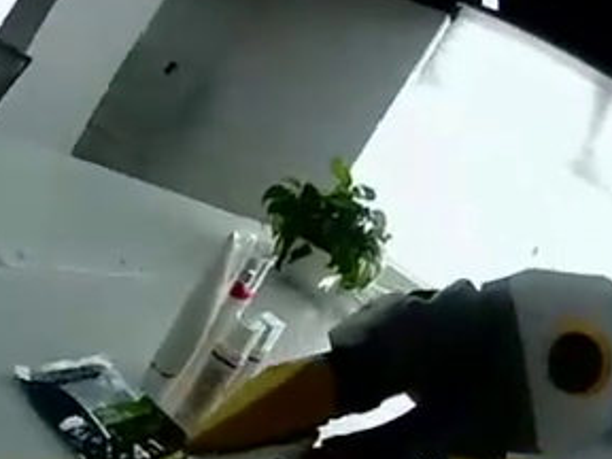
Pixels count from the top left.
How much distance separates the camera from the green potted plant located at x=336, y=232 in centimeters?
I'd estimate 116.3 cm.
